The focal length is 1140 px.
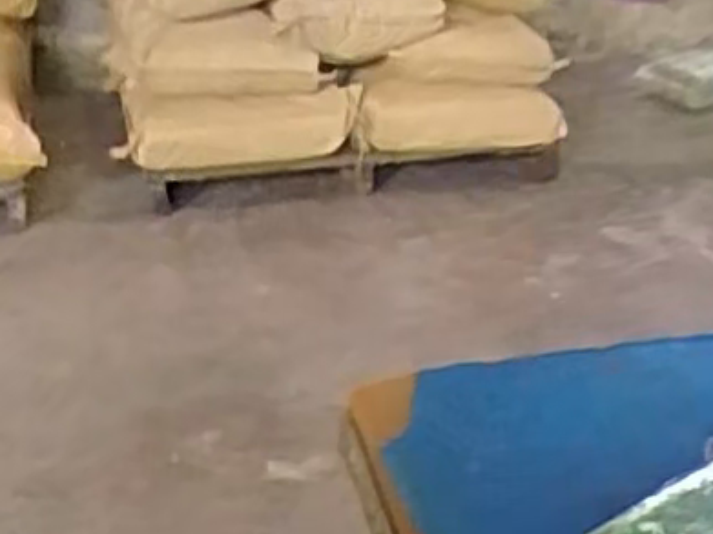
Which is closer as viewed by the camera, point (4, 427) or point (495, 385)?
point (495, 385)

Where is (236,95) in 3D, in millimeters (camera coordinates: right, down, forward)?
(-271, -395, 2719)

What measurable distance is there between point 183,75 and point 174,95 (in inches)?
3.57

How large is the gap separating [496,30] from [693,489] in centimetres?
198.3

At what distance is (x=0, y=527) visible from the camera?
1.943 metres

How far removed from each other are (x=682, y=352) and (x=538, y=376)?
106 mm

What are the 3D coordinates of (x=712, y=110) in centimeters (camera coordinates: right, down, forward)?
(83.5, -37.1, 261.7)

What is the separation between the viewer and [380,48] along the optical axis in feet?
8.570

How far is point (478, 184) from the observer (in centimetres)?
259.0

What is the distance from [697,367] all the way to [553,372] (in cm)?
9.9

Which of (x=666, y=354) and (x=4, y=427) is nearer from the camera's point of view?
(x=666, y=354)

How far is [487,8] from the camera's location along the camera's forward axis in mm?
2419

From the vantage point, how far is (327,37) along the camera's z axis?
2.771 meters

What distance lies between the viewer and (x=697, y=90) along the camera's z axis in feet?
8.449

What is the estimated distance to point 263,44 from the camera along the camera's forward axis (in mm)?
2669

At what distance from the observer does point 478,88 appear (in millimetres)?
2508

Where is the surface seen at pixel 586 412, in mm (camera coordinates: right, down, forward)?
(153, 97, 744)

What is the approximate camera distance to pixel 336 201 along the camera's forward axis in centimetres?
266.5

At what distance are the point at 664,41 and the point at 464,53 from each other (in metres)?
0.552

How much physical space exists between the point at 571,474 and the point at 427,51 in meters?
1.896
